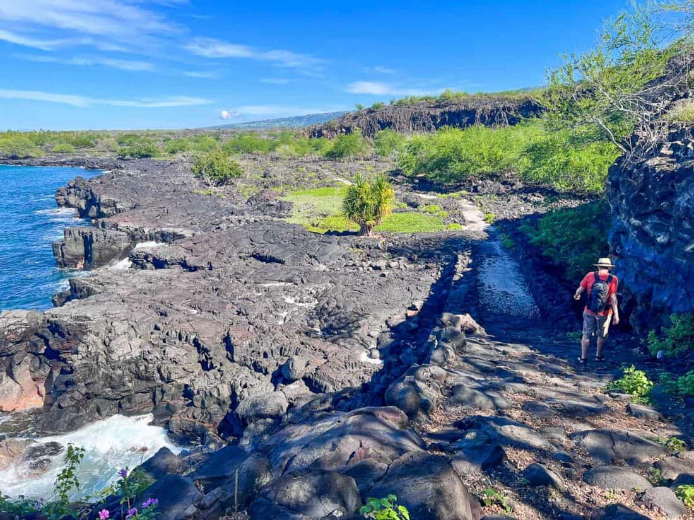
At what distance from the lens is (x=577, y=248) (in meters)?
15.9

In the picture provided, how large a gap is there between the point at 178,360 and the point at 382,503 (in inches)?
498

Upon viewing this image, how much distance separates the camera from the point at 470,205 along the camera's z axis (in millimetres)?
39125

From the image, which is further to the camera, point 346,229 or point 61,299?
point 346,229

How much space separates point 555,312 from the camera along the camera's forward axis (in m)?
12.7

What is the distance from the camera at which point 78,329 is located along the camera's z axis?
573 inches

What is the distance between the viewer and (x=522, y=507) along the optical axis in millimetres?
4023

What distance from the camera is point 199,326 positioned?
1561 centimetres

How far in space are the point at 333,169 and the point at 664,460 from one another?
2531 inches

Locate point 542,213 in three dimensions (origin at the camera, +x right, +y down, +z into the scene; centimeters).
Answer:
(1267, -298, 2872)

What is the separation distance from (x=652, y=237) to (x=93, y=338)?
52.2 feet

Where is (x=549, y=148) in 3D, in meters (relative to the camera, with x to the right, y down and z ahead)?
(13.02, -7.19, 28.59)

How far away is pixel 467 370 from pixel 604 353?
291 centimetres

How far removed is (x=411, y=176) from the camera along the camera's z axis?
55906mm

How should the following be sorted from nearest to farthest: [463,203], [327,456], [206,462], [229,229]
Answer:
[327,456] < [206,462] < [229,229] < [463,203]

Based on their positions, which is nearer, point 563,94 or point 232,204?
point 563,94

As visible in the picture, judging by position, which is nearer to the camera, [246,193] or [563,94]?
[563,94]

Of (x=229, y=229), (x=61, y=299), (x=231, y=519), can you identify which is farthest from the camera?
(x=229, y=229)

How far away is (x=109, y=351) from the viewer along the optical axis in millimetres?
14281

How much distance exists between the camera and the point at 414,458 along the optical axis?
168 inches

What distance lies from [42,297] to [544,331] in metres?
24.7

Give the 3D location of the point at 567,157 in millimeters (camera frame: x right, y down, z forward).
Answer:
(13027, -6076, 26234)

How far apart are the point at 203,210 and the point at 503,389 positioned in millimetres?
33915
